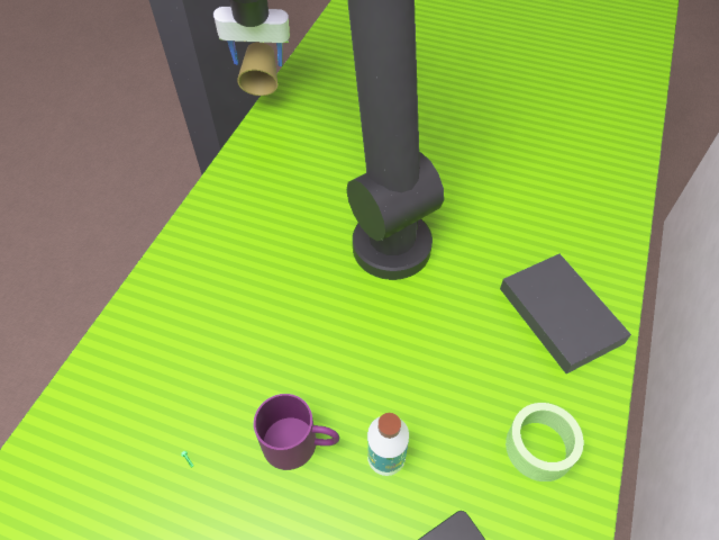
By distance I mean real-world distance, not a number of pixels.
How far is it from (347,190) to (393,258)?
5.75 inches

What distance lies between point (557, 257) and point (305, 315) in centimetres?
44.9

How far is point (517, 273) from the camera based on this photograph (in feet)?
3.386

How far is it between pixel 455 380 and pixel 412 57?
0.485 m

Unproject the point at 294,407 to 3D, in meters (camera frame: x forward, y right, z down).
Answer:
(0.879, -0.093, 0.199)

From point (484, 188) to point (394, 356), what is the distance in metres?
0.415

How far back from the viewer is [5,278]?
7.226ft

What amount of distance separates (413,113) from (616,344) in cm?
48.9

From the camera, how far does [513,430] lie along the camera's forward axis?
2.801 feet

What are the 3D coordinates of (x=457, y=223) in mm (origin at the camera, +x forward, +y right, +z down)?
(1142, 185, -88)

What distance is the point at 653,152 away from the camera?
4.105 feet

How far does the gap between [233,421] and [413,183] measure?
45.4 centimetres

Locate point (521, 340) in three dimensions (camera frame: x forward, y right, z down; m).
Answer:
(0.993, 0.267, 0.115)

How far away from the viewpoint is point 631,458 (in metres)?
1.801

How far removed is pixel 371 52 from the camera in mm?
774

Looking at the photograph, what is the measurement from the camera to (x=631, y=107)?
133.5cm

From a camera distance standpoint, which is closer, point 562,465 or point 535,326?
point 562,465

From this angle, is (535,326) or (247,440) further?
(535,326)

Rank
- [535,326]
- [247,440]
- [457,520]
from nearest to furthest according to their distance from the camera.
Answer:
[457,520]
[247,440]
[535,326]

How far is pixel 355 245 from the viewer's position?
1.068 m

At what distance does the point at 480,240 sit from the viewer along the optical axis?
1117mm

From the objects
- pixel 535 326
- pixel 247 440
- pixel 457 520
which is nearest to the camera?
pixel 457 520
